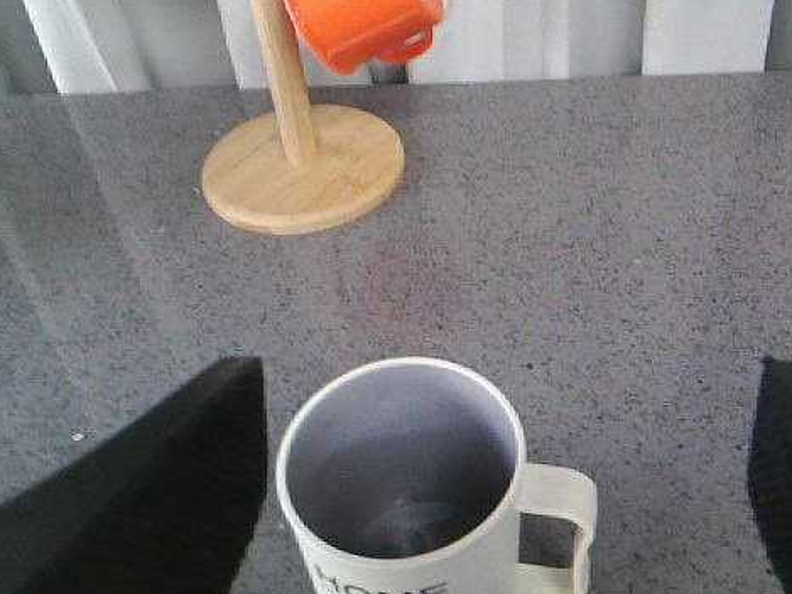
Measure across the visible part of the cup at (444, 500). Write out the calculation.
True span ≈ 10.5 cm
Opposite edges: (279, 500), (595, 500)
Span in pixels = 595 - 279 = 316 px
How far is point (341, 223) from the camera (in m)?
0.521
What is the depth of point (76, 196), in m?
0.547
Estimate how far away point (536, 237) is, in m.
0.510
